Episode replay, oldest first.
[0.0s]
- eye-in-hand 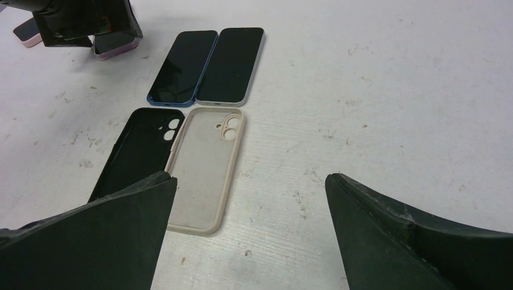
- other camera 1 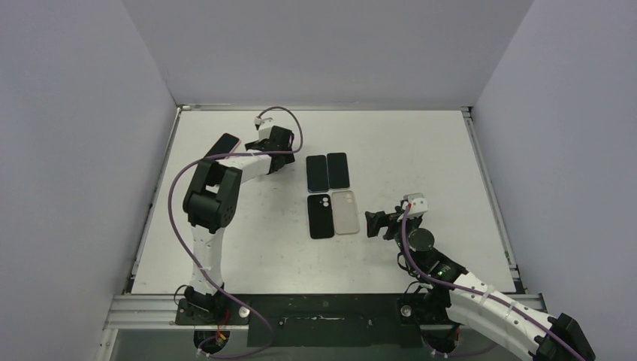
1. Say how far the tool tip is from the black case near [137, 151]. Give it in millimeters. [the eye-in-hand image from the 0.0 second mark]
222 millimeters
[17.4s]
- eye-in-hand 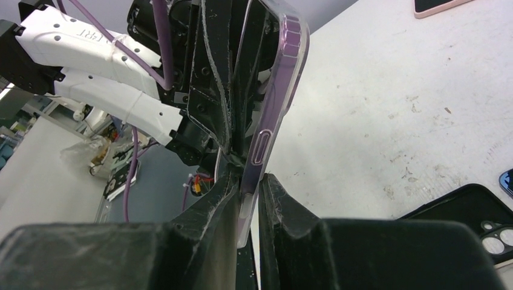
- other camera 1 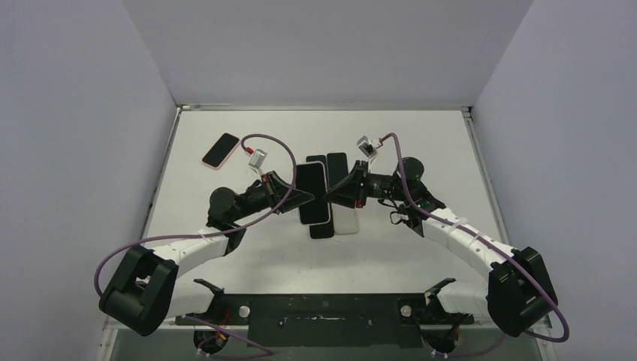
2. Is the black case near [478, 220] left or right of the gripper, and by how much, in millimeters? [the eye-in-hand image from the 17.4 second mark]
right: 239 millimeters
